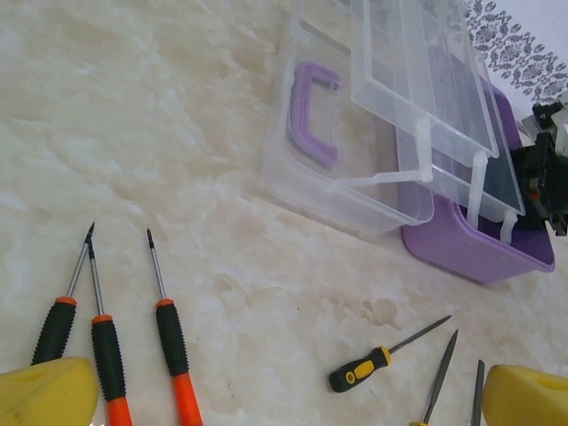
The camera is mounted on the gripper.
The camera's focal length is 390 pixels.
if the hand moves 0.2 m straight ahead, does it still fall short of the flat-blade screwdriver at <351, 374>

nope

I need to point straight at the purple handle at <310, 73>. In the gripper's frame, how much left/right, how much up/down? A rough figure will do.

To center the purple handle at <310, 73> on the tool axis, the gripper moves 0.02 m to the right and 0.05 m up.

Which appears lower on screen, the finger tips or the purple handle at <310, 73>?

The finger tips are lower in the photo.

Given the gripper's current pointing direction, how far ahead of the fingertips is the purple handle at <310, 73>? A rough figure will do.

It's 0.39 m.

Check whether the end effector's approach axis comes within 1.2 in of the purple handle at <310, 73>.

nope

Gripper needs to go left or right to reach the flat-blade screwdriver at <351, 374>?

The answer is right.

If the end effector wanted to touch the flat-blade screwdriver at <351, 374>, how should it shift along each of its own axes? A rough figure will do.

The gripper should go 0.04 m to the right, 0.14 m down and 0.14 m forward.

